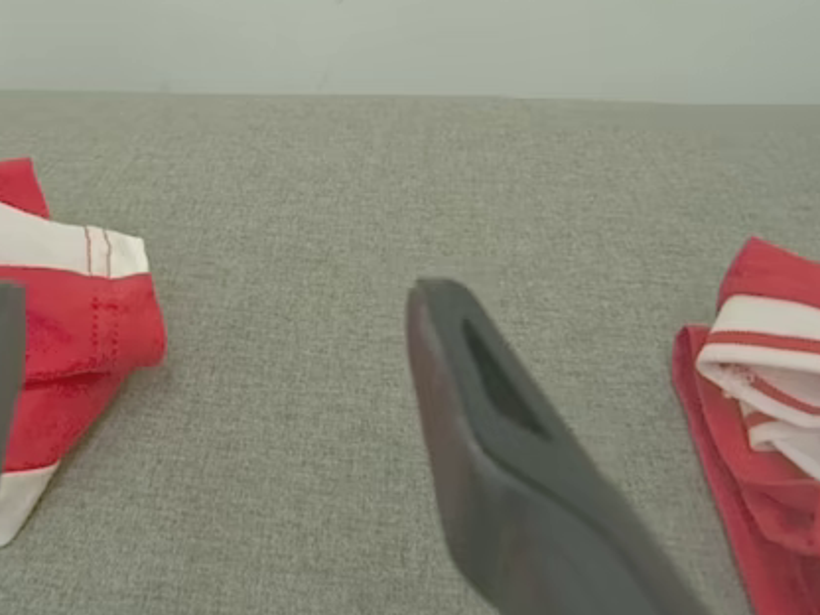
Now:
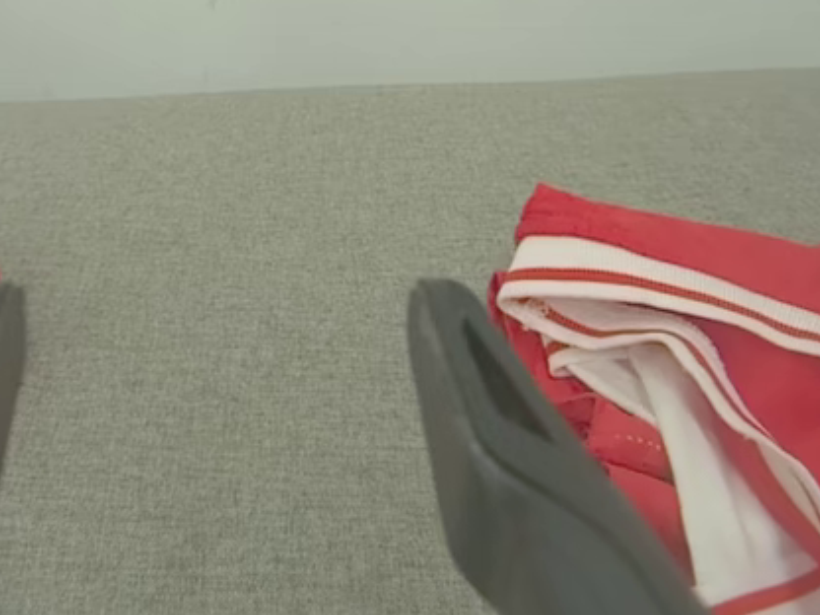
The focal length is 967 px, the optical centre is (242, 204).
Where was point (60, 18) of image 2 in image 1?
[182, 6]
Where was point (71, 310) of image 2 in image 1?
[216, 328]
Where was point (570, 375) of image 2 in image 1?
[776, 452]
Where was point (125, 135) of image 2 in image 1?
[261, 138]
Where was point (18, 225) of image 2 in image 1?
[157, 230]
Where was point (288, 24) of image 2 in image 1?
[418, 25]
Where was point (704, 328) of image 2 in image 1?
out of view
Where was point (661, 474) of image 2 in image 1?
out of view
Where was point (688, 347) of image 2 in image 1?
out of view
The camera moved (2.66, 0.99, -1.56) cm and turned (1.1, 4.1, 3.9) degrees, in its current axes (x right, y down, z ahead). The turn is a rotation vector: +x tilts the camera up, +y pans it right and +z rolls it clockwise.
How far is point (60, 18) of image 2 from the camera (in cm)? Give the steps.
In image 1: (182, 6)
Lens distortion: small
Corrected for the turn = (182, 6) rotated by (-1.1, -4.1, -3.9) degrees = (100, 31)
Parallax in x = 100 - 60 = 40 px
Pixels from centre = 100 - 242 = -142 px
Depth = (focal length * move right - pixels from centre * move ahead) / parallax = (967 * 2.66 - (-142) * (-1.56)) / 40 = (2572.22 - 221.52) / 40 = 2350.7 / 40 = 58.8 cm
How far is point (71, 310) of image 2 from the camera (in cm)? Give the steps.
In image 1: (216, 328)
Lens distortion: small
Corrected for the turn = (216, 328) rotated by (-1.1, -4.1, -3.9) degrees = (156, 351)
Parallax in x = 156 - 71 = 85 px
Pixels from centre = 156 - 242 = -86 px
Depth = (focal length * move right - pixels from centre * move ahead) / parallax = (967 * 2.66 - (-86) * (-1.56)) / 85 = (2572.22 - 134.16) / 85 = 2438.06 / 85 = 28.7 cm
